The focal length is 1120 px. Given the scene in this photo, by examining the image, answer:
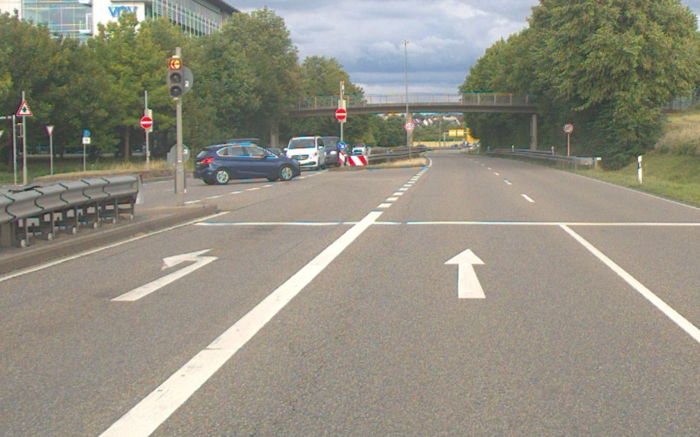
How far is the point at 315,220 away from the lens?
70.8 ft

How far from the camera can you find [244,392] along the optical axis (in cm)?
699

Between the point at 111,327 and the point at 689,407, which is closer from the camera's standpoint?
the point at 689,407

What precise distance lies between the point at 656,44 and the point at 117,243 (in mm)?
48578

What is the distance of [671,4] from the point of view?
63.3m

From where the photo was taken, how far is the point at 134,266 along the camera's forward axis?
14074mm

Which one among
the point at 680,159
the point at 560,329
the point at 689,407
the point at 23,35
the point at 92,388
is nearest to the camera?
the point at 689,407

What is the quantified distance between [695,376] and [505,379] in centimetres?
123

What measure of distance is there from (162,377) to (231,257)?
7.66m

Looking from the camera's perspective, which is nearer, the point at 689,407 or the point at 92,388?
the point at 689,407

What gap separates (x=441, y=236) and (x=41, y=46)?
2396 inches

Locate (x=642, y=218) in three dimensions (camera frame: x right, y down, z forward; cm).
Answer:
(578, 1, 2186)

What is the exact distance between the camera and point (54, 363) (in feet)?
26.3

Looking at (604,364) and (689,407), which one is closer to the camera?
(689,407)

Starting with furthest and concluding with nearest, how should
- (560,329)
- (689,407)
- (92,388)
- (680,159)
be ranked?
1. (680,159)
2. (560,329)
3. (92,388)
4. (689,407)

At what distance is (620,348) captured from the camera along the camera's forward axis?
26.5ft

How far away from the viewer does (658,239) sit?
17.0 metres

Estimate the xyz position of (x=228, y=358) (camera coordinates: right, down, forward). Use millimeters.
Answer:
(-836, 928, 8102)

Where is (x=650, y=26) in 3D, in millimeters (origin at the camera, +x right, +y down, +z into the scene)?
(17090, -10413, 62284)

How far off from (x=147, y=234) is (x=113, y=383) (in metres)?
11.4

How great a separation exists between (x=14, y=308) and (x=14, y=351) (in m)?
2.32

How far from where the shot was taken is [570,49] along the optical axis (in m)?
62.0

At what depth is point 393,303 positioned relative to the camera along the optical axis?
10.6m
